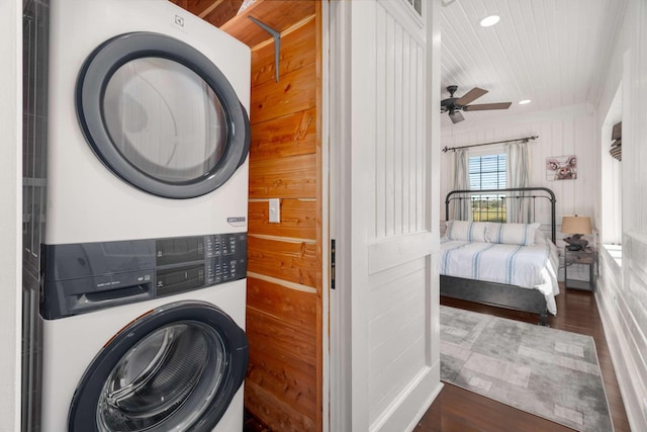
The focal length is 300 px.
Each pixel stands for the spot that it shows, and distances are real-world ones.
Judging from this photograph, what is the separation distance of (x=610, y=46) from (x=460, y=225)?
265cm

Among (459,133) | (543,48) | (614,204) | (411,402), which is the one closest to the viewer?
(411,402)

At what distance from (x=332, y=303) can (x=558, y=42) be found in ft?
10.8

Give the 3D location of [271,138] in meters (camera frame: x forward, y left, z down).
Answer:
(1.46, 0.25, -0.37)

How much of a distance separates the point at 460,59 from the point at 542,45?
0.69 metres

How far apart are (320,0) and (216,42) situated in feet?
1.50

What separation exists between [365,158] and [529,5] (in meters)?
2.20

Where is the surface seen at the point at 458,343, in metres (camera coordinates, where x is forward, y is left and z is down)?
(2.60, -1.15, 1.09)

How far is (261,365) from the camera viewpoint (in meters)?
1.51

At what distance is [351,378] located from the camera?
1.17 metres

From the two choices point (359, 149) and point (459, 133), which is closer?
point (359, 149)

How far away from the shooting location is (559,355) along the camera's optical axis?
93.9 inches

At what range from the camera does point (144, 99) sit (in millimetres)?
907

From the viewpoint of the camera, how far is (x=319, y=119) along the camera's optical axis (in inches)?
47.7

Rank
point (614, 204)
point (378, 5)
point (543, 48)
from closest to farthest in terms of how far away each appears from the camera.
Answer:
point (378, 5) < point (543, 48) < point (614, 204)

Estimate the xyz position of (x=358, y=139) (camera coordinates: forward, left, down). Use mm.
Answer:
(1187, -136, -299)

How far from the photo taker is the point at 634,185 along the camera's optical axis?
2004mm

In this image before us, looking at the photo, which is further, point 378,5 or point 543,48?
point 543,48

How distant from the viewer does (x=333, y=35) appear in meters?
1.18

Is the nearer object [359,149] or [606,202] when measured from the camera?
[359,149]

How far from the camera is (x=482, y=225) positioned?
457 cm

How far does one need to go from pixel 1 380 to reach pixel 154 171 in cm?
65

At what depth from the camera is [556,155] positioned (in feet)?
15.2
